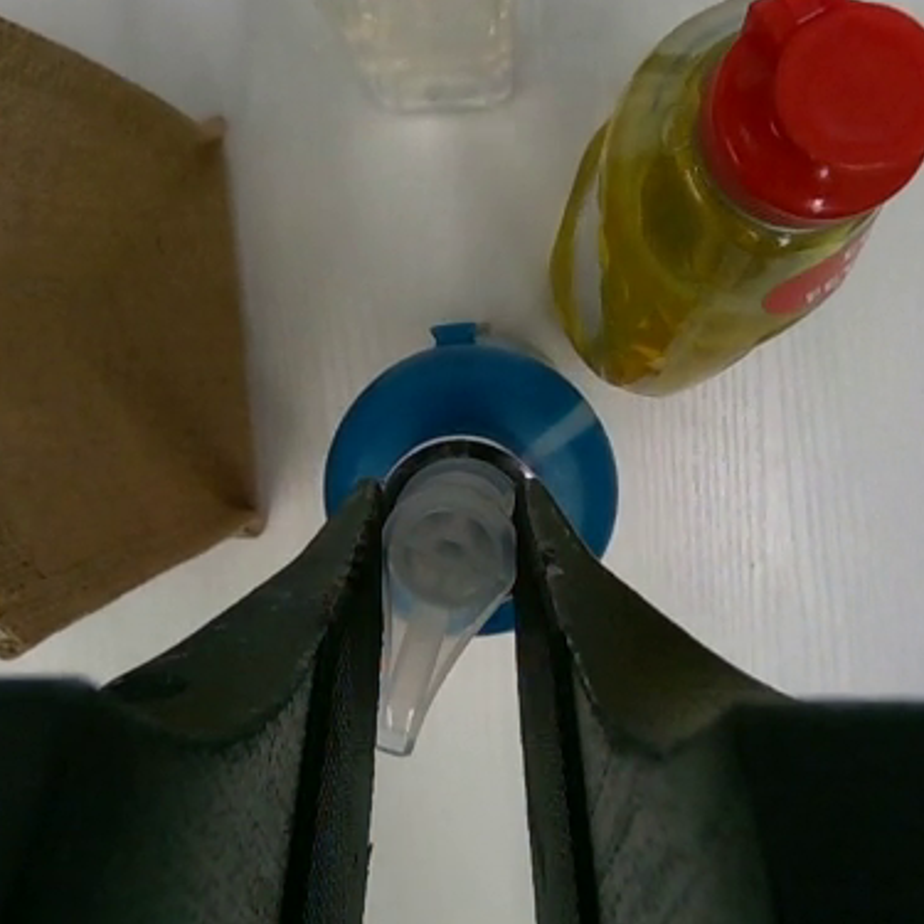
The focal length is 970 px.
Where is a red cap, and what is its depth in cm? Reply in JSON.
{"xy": [824, 109], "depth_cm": 11.8}
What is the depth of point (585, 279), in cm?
22.0
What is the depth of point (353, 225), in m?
0.324
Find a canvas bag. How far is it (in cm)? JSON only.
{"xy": [13, 321], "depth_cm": 22.3}
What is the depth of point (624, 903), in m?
0.064
